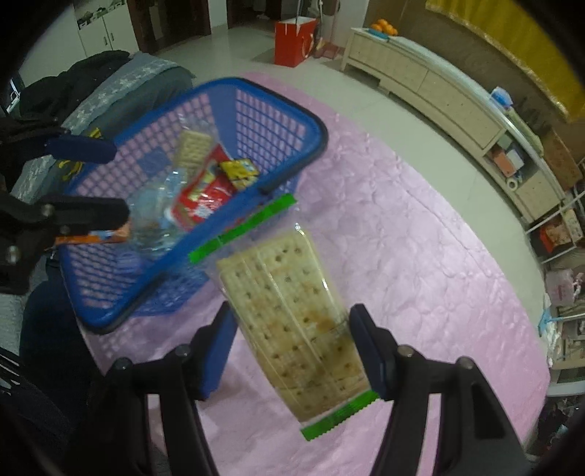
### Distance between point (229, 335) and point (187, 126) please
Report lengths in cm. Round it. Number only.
25

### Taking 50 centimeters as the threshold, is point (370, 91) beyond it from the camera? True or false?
true

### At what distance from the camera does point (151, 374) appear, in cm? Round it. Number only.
6

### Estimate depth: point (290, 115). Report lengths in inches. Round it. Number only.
7

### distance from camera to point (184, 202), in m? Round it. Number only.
0.21

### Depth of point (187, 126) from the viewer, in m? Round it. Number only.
0.22

